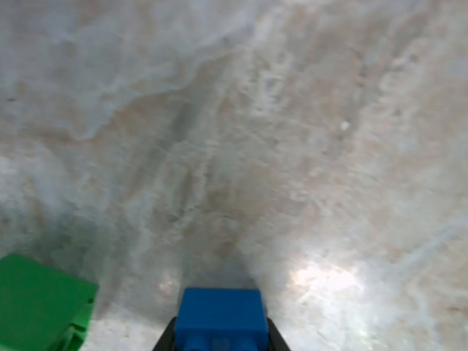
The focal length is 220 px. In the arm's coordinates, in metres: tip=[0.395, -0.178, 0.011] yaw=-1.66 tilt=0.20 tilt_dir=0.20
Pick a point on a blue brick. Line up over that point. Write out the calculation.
Blue brick: at (221, 326)
Where the gripper would land: (219, 324)
Offset right in the image ~ 0.002 m
Offset up in the image ~ 0.015 m
Image right, in the arm's axes = (cos(yaw), sin(yaw)) = (cos(-1.66), sin(-1.66)) = (-0.089, -0.996)
Image up, in the arm's axes = (-sin(yaw), cos(yaw)) = (0.996, -0.089)
Move = offset right * image right + offset up * image up = 0.002 * (-0.089, -0.996) + 0.015 * (0.996, -0.089) = (0.015, -0.003) m
Target = tip + move = (0.395, -0.178) + (0.015, -0.003) = (0.410, -0.181) m
Distance to move = sqrt(0.015**2 + (-0.003)**2) = 0.015 m
Already lined up (within 0.02 m)? 0.015 < 0.02, so yes
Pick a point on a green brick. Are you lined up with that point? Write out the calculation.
Green brick: at (1, 321)
Where the gripper would land: (219, 324)
Offset right in the image ~ -0.070 m
Offset up in the image ~ 0.019 m
Image right, in the arm's axes = (cos(yaw), sin(yaw)) = (cos(-1.66), sin(-1.66)) = (-0.089, -0.996)
Image up, in the arm's axes = (-sin(yaw), cos(yaw)) = (0.996, -0.089)
Move = offset right * image right + offset up * image up = -0.070 * (-0.089, -0.996) + 0.019 * (0.996, -0.089) = (0.025, 0.068) m
Target = tip + move = (0.395, -0.178) + (0.025, 0.068) = (0.420, -0.110) m
Distance to move = sqrt(0.025**2 + 0.068**2) = 0.072 m
Lined up (within 0.02 m)? 0.072 >= 0.02, so no
